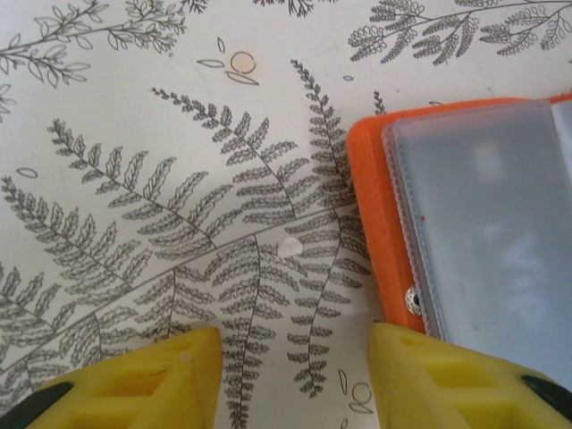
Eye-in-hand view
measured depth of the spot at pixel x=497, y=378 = 6.2 cm
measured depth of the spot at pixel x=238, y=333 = 9.7 cm
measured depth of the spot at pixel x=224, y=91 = 10.5 cm
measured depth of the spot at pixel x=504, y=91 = 12.0 cm
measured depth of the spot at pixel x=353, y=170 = 9.8 cm
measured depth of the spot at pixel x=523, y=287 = 9.8 cm
